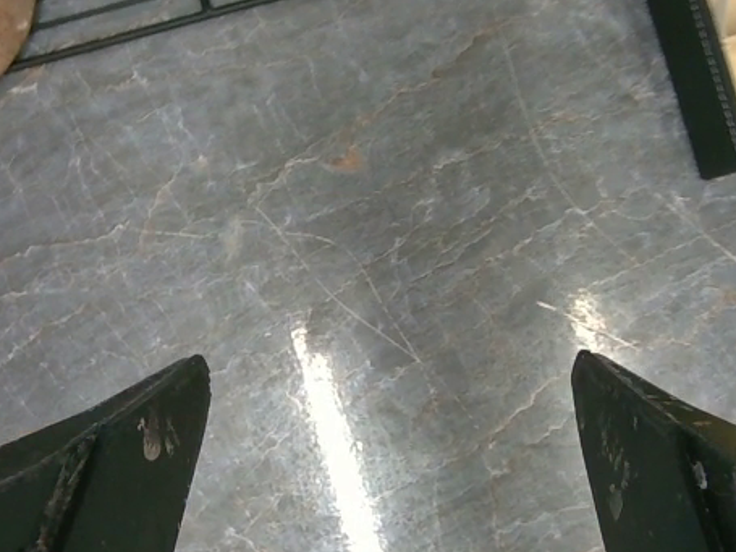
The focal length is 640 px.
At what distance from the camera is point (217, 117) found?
1.189 feet

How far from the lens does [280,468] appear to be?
365 millimetres

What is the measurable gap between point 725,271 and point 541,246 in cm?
11.1

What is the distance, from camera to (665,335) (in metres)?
0.362

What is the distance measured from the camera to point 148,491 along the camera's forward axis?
0.375 ft

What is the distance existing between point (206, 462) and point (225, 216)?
141 mm

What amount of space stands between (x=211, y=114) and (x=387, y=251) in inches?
4.94

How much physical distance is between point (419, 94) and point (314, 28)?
7.0cm

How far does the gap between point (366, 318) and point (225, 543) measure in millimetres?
154

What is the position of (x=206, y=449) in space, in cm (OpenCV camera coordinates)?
(-9.2, 9.9, 36.5)

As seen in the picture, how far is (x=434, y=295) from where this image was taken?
36.3cm

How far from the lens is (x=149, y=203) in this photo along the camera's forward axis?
0.363 m

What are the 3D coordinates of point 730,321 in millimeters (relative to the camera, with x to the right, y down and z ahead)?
(213, 27, 361)

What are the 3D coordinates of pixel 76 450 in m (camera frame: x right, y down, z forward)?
(-0.042, 0.025, 0.092)

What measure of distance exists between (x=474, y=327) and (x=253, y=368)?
0.422ft

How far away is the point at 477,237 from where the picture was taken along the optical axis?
1.188ft

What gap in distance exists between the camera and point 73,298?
0.365m

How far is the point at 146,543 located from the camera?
0.370 feet
